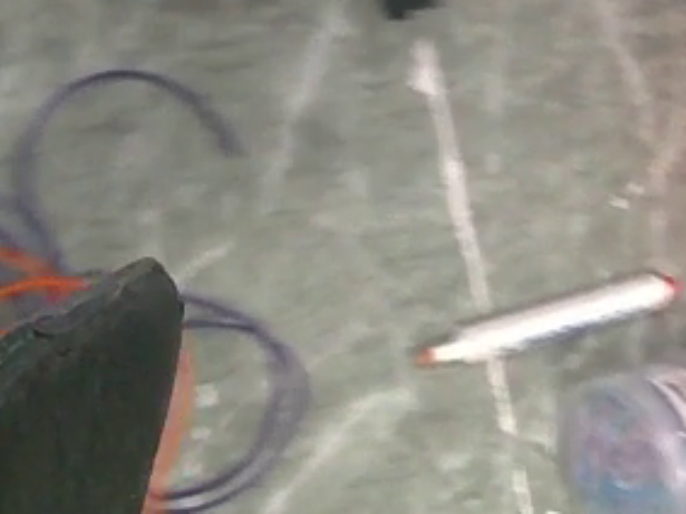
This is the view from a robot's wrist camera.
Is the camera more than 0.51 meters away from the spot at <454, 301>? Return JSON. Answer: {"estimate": false}
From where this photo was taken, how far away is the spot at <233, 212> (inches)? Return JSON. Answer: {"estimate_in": 13.4}
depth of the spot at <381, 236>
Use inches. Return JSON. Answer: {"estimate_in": 14.1}
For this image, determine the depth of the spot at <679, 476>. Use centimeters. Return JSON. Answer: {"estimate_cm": 38.6}
